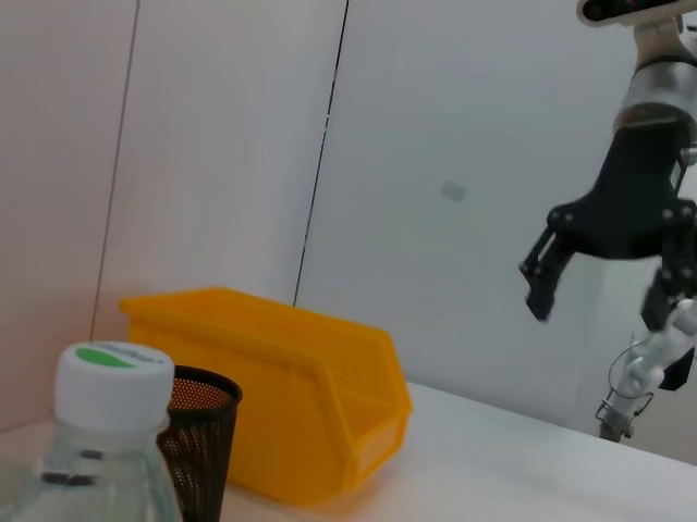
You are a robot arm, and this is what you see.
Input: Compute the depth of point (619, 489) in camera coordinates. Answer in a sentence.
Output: In camera coordinates, point (619, 489) has a depth of 64.2 cm.
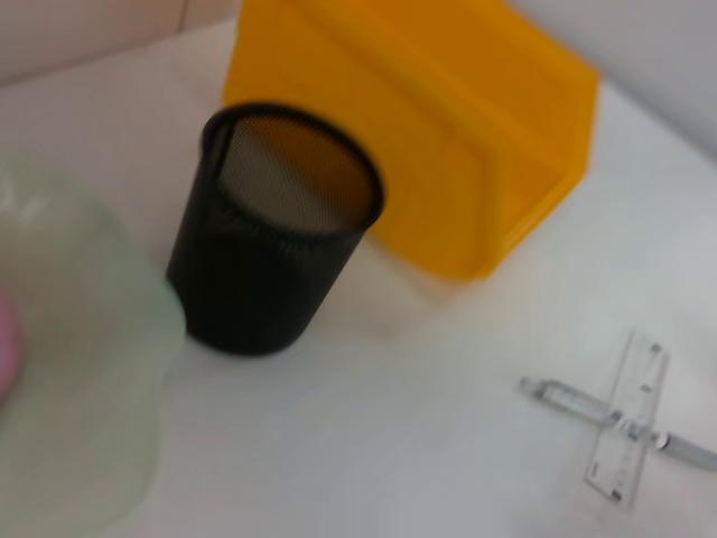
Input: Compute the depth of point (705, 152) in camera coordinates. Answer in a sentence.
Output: In camera coordinates, point (705, 152) has a depth of 71.8 cm.
